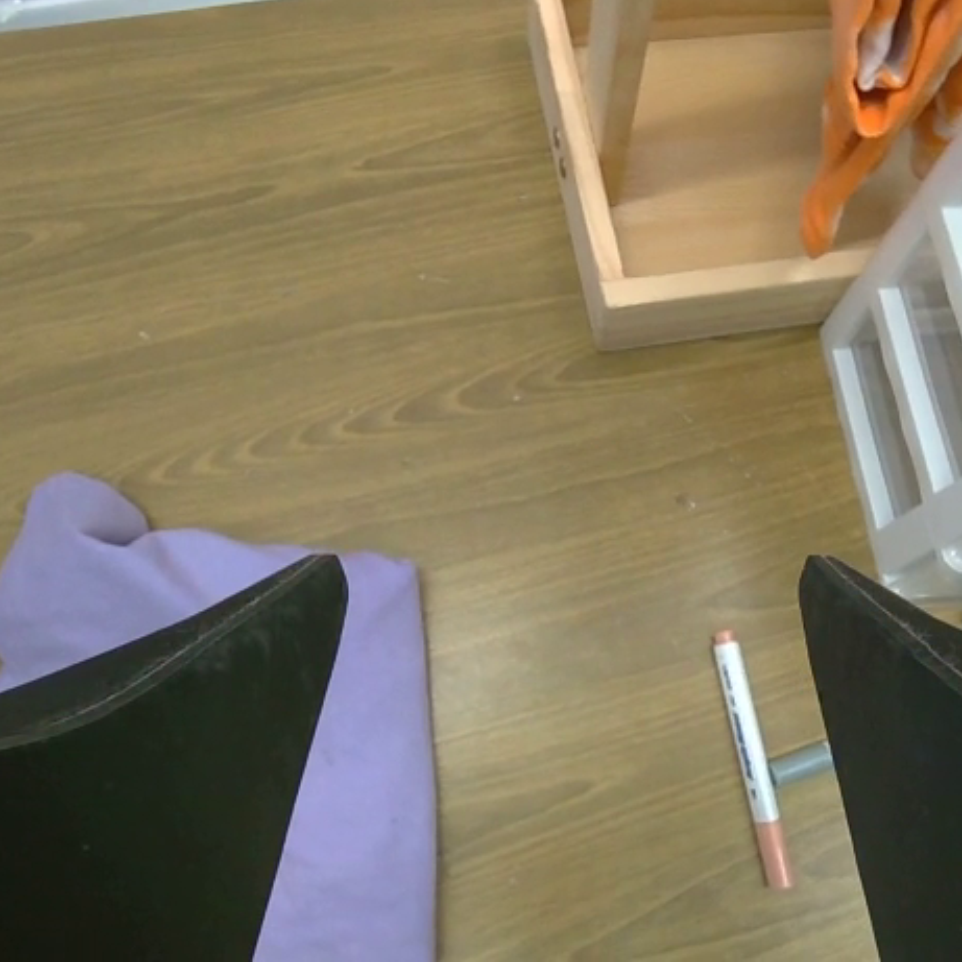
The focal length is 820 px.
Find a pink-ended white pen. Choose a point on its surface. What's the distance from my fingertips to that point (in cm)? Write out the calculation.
Where the fingertips would meet: pixel (569, 574), depth ≈ 14.9 cm
Pink-ended white pen: pixel (750, 743), depth ≈ 40.0 cm
Ahead = object depth − fingertip depth = 40.0 − 14.9 = 25.1 cm
Right of the fingertips ≈ 7.8 cm
Down from the fingertips ≈ 11.5 cm
Distance = √(ahead² + right² + down²) = √(25.1² + 7.8² + 11.5²) = 28.7 cm
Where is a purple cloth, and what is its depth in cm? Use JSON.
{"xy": [90, 581], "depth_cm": 35.7}
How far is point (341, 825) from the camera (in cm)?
34.9
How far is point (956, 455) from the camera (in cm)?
38.2
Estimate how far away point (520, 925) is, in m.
0.37
